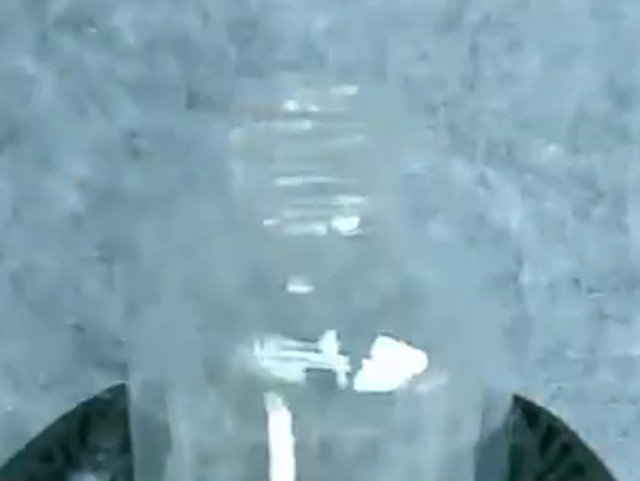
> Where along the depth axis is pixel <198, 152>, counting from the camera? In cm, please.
13.3 cm
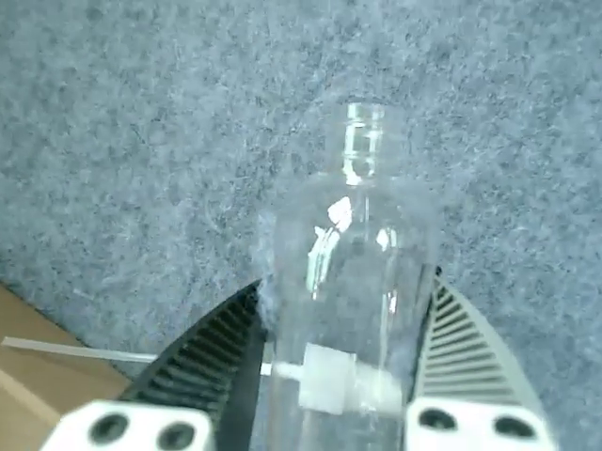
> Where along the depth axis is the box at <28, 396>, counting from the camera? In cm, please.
13.6 cm
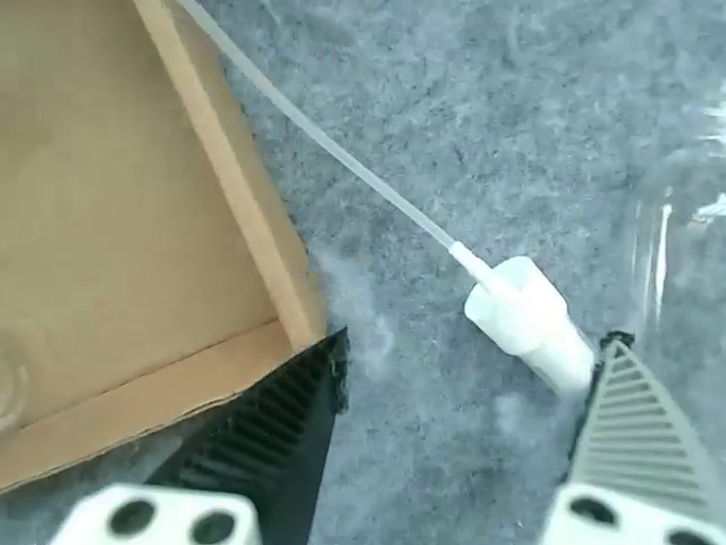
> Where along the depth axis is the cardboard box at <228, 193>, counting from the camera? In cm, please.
10.5 cm
